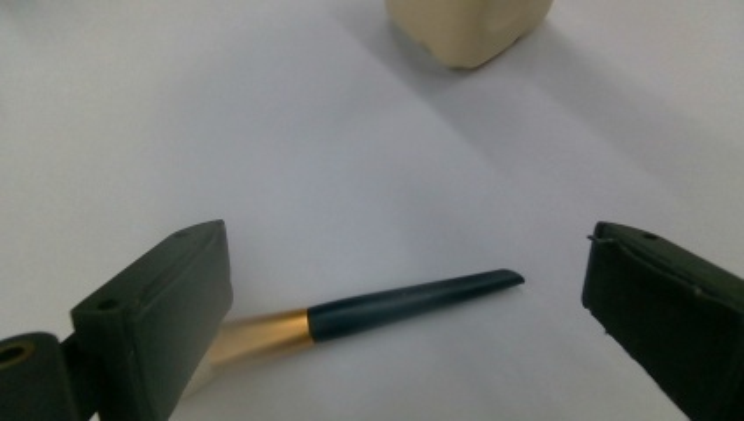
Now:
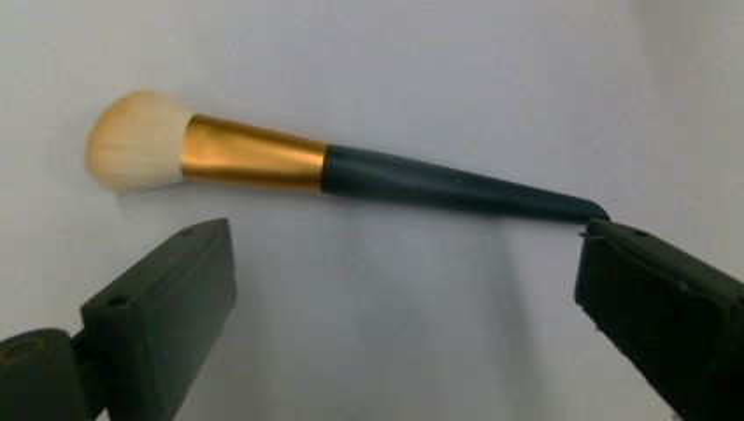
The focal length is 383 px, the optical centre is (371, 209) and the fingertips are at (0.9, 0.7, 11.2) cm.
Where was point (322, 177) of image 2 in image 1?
[310, 332]
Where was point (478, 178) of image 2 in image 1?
[416, 287]
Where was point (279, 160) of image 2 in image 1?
[277, 332]
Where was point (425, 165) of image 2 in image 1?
[378, 293]
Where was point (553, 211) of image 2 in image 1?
[486, 286]
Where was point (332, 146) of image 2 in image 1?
[310, 308]
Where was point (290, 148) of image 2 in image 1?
[283, 320]
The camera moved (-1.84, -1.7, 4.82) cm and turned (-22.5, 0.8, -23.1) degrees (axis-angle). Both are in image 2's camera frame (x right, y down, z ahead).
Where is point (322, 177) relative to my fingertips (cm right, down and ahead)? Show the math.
Same point in image 1: (310, 332)
Lens distortion: small
With the camera's turn undone = (310, 332) rotated by (22.5, -0.8, 23.1) degrees = (294, 148)
Parallax in y = 148 - 177 = -29 px
Pixels from centre = 148 - 209 = -61 px
Depth = (focal length × move down - pixels from centre × move ahead) / parallax = (383 × (-1.7) - (-61) × 4.82) / (-29) = (-651.1 - (-294.02)) / (-29) = -357.08 / (-29) = 12.3 cm
Right of the camera = (x - centre x) × depth / focal length = (322 - 371) × 12.3 / 383 = -1.6 cm
Down from the camera = (y - centre y) × depth / focal length = (177 - 209) × 12.3 / 383 = -1.0 cm
From the fingertips = (right, down, depth) - fingertips = (-1.6, -1.0, 12.3) - (0.9, 0.7, 11.2) = (-2.5, -1.7, 1.1) cm
Between the fingers? no
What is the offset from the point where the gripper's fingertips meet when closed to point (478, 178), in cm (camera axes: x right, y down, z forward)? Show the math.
Same point in image 1: (416, 287)
Lens distortion: small
With the camera's turn undone = (416, 287) rotated by (22.5, -0.8, 23.1) degrees = (406, 149)
Parallax in x = 406 - 478 = -72 px
Pixels from centre = 406 - 371 = 35 px
Depth = (focal length × move right - pixels from centre × move ahead) / parallax = (383 × (-1.84) - 35 × 4.82) / (-72) = (-704.72 - 168.7) / (-72) = -873.42 / (-72) = 12.1 cm
Right of the camera = (x - centre x) × depth / focal length = (478 - 371) × 12.1 / 383 = 3.4 cm
Down from the camera = (y - centre y) × depth / focal length = (178 - 209) × 12.1 / 383 = -1.0 cm
From the fingertips = (right, down, depth) - fingertips = (3.4, -1.0, 12.1) - (0.9, 0.7, 11.2) = (2.5, -1.7, 0.9) cm
Between the fingers? maybe
